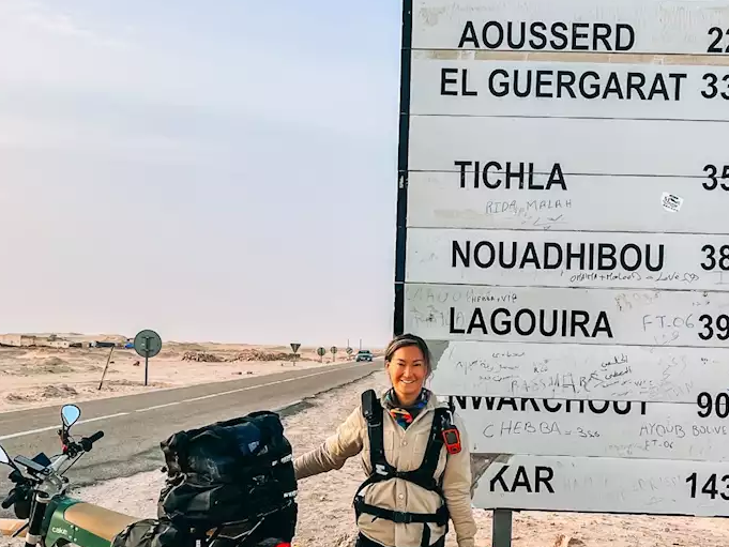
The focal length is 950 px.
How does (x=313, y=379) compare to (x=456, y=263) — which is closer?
(x=456, y=263)

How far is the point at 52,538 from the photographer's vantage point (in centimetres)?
478

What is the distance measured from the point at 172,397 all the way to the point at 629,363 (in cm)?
2503

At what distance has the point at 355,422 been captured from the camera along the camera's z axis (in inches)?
170

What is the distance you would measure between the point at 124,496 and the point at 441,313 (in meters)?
7.05

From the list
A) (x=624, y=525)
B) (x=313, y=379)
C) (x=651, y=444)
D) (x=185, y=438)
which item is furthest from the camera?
(x=313, y=379)

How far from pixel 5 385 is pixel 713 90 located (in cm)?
3326

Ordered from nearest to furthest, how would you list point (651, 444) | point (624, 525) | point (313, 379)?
point (651, 444), point (624, 525), point (313, 379)

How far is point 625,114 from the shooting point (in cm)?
529

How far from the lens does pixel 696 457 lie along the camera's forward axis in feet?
16.8

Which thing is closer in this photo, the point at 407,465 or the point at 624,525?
the point at 407,465

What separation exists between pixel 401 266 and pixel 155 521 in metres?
1.91

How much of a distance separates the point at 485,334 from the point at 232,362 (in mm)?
76047

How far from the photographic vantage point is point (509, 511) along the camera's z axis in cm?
532

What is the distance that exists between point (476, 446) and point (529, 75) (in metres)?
2.09

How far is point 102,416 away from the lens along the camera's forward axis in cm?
2170

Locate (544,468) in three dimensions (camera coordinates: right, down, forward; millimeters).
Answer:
(1006, 1090, 5219)

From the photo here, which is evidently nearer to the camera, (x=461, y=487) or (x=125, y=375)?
(x=461, y=487)

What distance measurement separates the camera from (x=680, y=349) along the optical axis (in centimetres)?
516

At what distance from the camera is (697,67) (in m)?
5.28

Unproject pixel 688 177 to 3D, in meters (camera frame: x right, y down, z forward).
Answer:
(1.79, -0.53, 5.22)

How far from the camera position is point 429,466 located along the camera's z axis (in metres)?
4.13

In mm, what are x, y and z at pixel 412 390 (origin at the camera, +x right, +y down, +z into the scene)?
(215, 520, 4203)
